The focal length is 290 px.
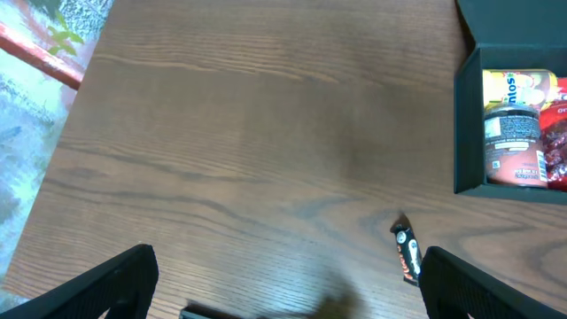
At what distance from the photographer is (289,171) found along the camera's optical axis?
0.45m

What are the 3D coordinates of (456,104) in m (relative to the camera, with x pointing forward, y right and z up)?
(0.430, 0.258, 0.084)

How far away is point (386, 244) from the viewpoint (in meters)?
0.40

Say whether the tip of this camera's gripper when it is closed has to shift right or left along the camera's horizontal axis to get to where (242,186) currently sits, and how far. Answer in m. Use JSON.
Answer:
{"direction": "left", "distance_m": 0.068}

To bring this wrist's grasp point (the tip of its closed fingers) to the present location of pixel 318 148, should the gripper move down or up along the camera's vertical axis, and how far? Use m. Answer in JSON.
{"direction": "up", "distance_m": 0.051}

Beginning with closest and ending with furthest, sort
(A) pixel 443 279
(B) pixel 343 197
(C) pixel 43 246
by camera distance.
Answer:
(A) pixel 443 279
(B) pixel 343 197
(C) pixel 43 246

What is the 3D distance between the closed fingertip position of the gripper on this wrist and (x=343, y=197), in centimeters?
34.3

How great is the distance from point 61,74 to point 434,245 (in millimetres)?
737

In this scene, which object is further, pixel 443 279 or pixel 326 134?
pixel 326 134

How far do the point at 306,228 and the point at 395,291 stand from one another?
0.474 ft

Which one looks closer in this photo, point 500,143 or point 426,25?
point 500,143

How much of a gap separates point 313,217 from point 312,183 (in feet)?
0.17

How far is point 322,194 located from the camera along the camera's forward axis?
17.05 inches

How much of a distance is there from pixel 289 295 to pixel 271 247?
0.231 feet

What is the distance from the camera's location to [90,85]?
1.873ft

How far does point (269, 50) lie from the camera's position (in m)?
0.51

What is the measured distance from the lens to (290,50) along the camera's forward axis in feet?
1.66

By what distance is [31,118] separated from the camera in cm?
53.8

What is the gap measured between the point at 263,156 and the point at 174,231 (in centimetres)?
18.8

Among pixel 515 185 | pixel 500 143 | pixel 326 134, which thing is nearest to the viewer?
pixel 515 185

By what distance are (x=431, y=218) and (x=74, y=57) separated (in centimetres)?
72.9

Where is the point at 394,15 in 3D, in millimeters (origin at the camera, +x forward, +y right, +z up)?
(486, 186, 245)

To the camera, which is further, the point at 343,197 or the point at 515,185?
the point at 343,197

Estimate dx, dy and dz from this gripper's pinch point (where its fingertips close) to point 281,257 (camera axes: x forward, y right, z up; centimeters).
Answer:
(32.6, -0.5, -10.9)

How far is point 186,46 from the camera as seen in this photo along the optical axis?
21.61 inches

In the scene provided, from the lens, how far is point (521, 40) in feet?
1.18

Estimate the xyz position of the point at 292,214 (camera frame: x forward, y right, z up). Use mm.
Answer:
(433, 11, -83)
